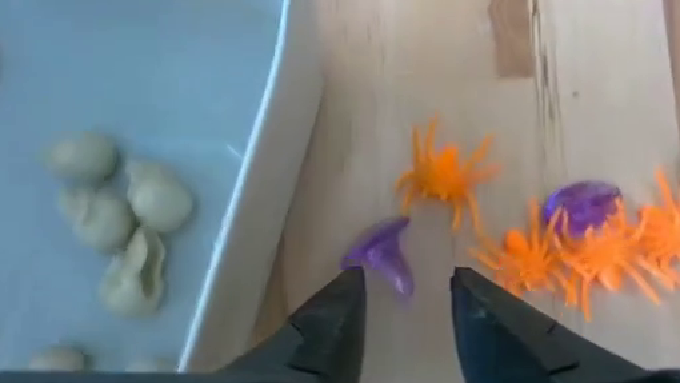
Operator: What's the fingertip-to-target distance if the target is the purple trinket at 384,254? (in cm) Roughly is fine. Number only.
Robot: 2
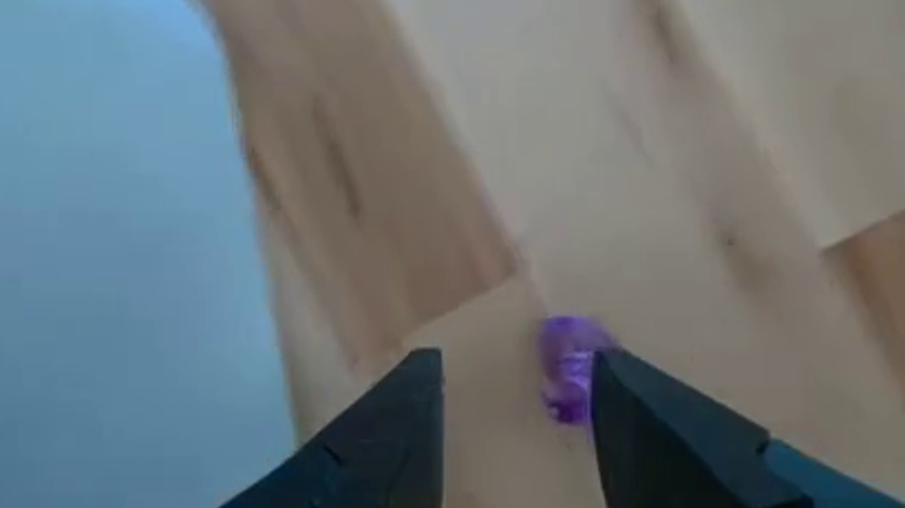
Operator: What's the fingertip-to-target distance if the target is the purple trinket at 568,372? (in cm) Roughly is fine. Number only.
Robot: 2
